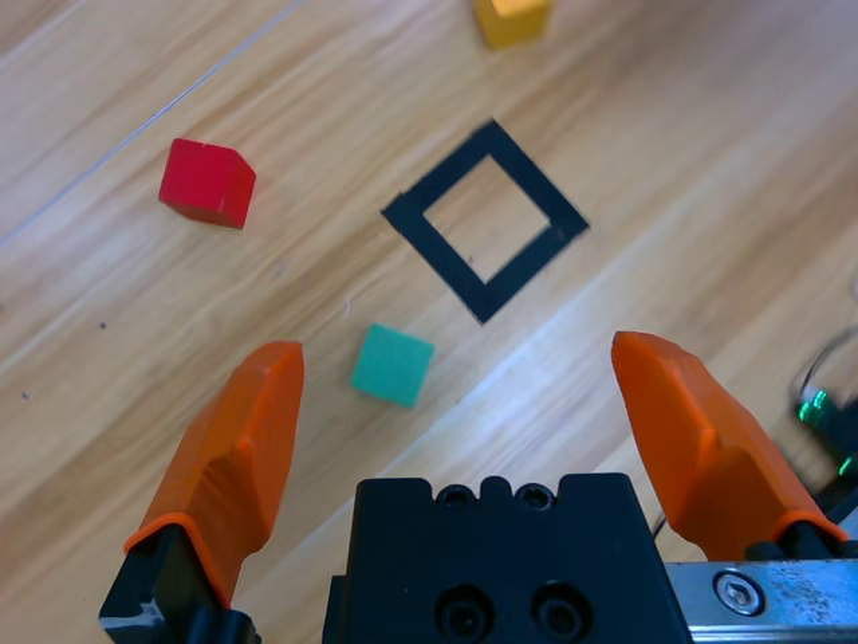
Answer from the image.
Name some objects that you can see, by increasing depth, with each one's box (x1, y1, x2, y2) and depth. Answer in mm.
- green cube: [351, 325, 434, 408]; 307 mm
- red cube: [158, 138, 256, 229]; 316 mm
- black square tape outline: [382, 119, 589, 323]; 357 mm

